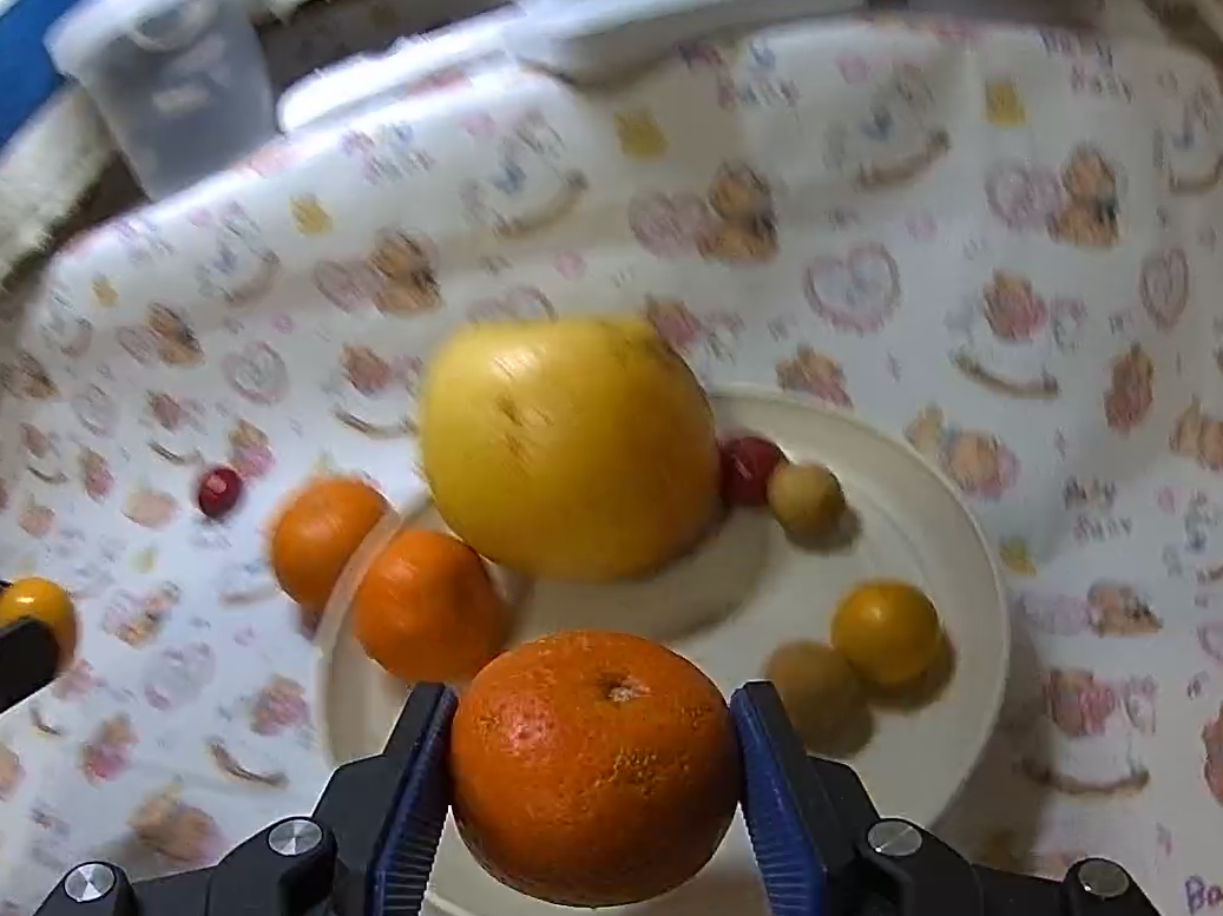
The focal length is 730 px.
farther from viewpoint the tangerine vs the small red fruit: small red fruit
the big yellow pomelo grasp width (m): 0.087
